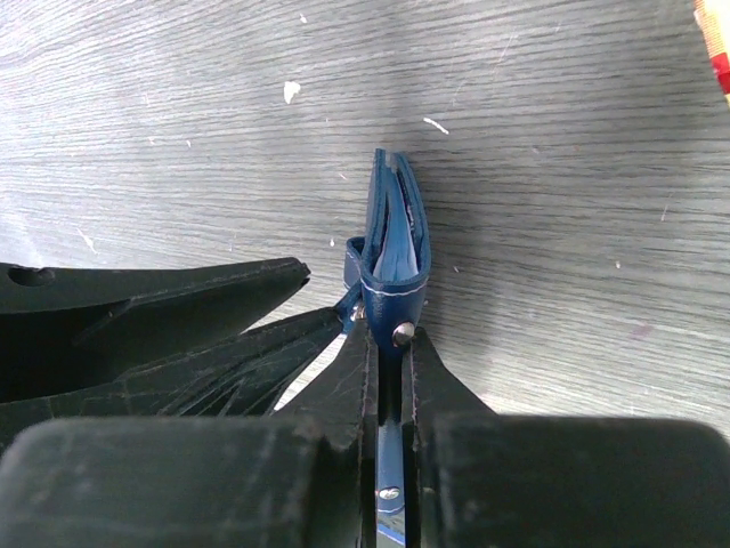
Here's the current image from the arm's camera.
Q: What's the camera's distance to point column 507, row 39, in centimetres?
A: 13.2 centimetres
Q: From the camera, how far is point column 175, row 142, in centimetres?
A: 25.8 centimetres
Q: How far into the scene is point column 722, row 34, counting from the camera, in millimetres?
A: 84 millimetres
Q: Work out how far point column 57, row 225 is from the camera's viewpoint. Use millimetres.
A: 425 millimetres
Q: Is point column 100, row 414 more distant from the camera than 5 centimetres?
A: yes
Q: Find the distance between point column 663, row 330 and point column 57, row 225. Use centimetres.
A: 44.9 centimetres
